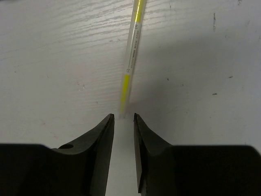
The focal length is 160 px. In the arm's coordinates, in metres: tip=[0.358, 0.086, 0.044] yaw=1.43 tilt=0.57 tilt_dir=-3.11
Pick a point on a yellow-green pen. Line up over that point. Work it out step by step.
Yellow-green pen: at (132, 53)
Spot straight below the gripper: (128, 106)
Offset right in the image ≈ 0.004 m
Offset up in the image ≈ 0.057 m
Image right, in the arm's axes = (cos(yaw), sin(yaw)) = (cos(1.43), sin(1.43)) = (0.140, 0.990)
Image up, in the arm's axes = (-sin(yaw), cos(yaw)) = (-0.990, 0.140)
Move = offset right · image right + offset up · image up = 0.004 · (0.140, 0.990) + 0.057 · (-0.990, 0.140) = (-0.056, 0.012) m
Target = tip + move = (0.358, 0.086) + (-0.056, 0.012) = (0.302, 0.098) m
Length of the move = √((-0.056)² + 0.012²) = 0.057 m
Lined up already (within 0.02 m)? 0.057 ≥ 0.02, so no
